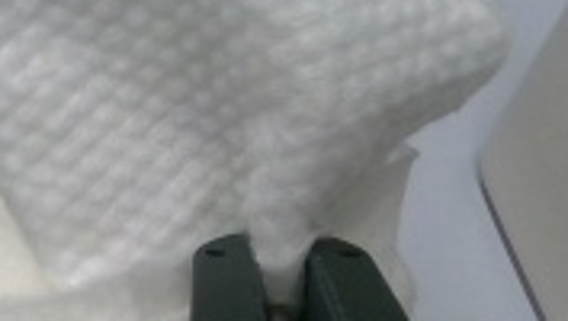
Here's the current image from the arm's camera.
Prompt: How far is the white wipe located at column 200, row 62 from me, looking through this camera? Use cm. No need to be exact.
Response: About 11 cm.

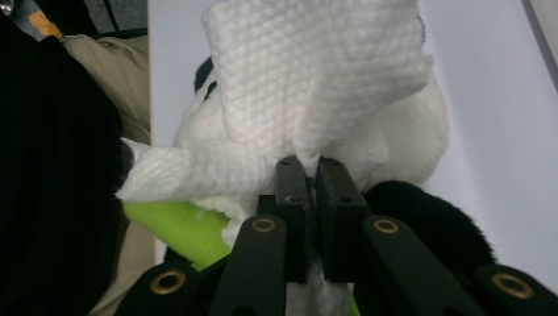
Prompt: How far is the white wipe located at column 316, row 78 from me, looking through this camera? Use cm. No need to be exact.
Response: About 9 cm.

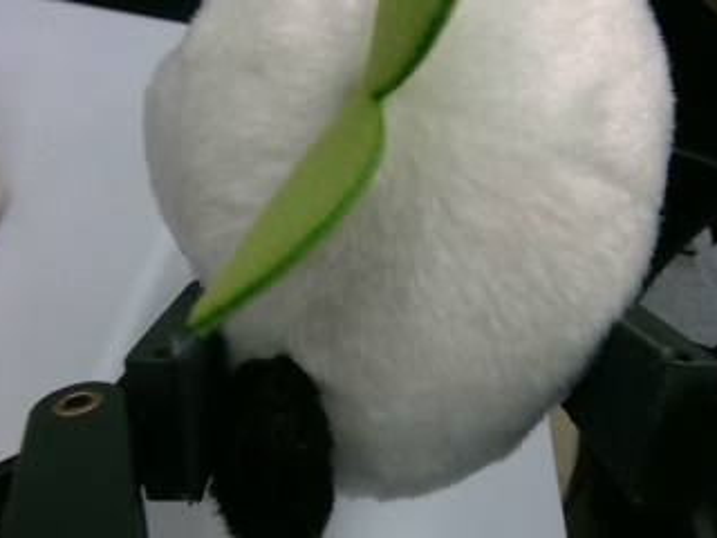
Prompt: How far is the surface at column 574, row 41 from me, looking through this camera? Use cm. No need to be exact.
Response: About 7 cm.

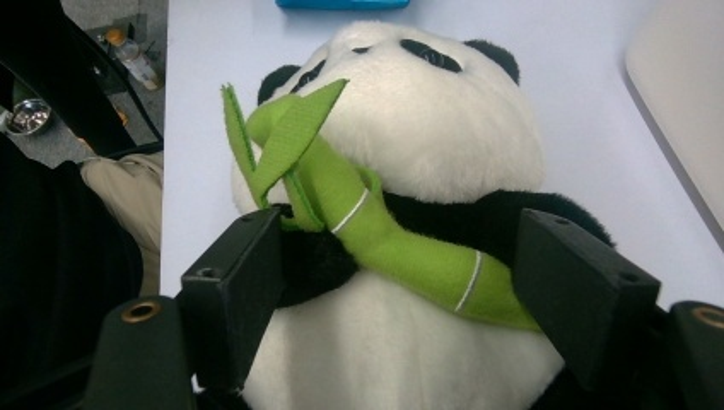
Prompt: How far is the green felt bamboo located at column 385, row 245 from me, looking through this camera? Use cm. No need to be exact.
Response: About 9 cm.

